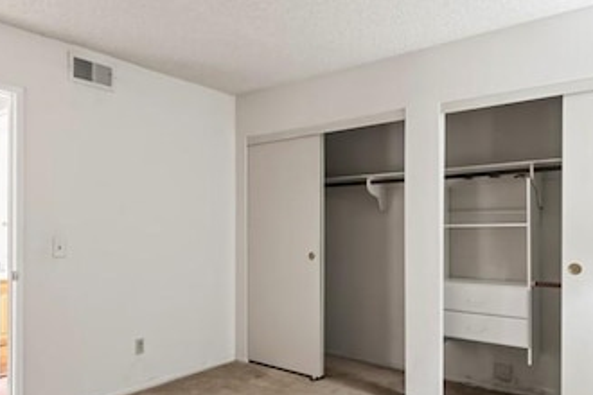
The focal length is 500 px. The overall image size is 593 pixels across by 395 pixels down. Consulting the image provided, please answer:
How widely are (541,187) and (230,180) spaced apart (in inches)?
100

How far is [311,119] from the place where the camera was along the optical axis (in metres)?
4.11

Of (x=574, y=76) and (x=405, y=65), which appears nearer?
(x=574, y=76)

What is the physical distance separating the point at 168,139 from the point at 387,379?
2676 millimetres

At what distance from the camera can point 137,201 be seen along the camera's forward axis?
3.72 m

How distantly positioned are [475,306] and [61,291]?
2897 millimetres

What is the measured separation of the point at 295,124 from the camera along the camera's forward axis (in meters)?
4.21

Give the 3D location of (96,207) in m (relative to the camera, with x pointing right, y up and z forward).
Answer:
(-1.43, -0.08, 3.42)

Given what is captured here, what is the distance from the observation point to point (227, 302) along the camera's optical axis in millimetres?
4509

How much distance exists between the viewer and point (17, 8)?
2741 mm

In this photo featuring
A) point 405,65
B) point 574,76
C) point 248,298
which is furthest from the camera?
point 248,298

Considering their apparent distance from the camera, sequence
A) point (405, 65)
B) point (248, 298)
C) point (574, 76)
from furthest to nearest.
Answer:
point (248, 298)
point (405, 65)
point (574, 76)

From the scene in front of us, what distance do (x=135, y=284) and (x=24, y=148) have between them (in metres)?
1.26

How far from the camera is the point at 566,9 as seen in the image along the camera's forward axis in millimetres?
2959

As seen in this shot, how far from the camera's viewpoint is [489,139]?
412 centimetres

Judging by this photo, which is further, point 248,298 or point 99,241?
point 248,298

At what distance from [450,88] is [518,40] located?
47 cm

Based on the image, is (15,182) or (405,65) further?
(405,65)

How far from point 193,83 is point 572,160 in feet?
9.41

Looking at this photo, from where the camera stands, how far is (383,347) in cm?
457

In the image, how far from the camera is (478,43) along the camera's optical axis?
10.8 feet

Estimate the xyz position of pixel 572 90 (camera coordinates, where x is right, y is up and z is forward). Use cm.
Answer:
(154, 59, 298)

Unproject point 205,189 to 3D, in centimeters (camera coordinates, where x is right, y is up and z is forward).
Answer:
(-82, 6, 435)
